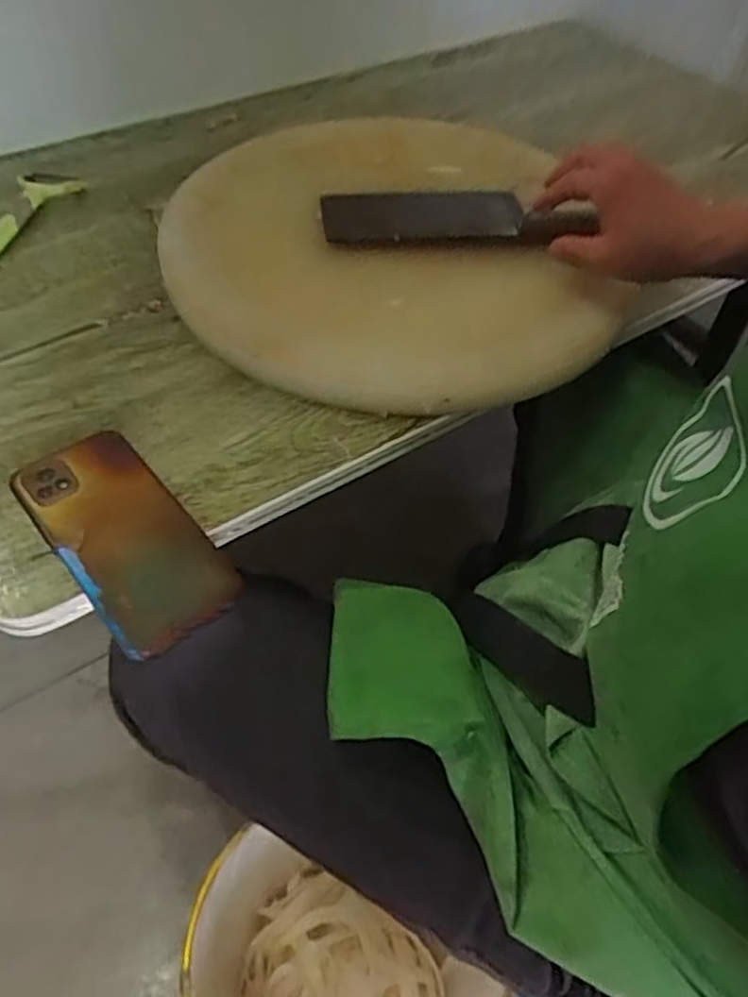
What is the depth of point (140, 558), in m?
0.45
